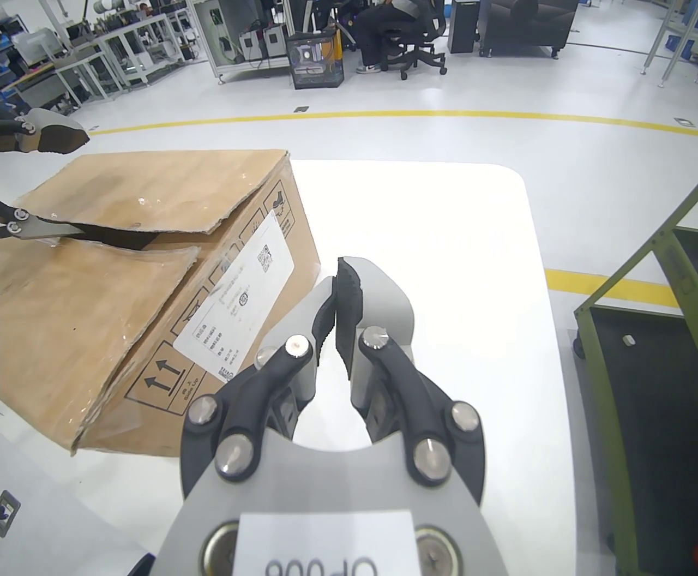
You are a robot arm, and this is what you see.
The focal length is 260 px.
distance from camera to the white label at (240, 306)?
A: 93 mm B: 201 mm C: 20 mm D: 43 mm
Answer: B
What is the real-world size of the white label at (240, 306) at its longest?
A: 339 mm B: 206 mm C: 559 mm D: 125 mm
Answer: D
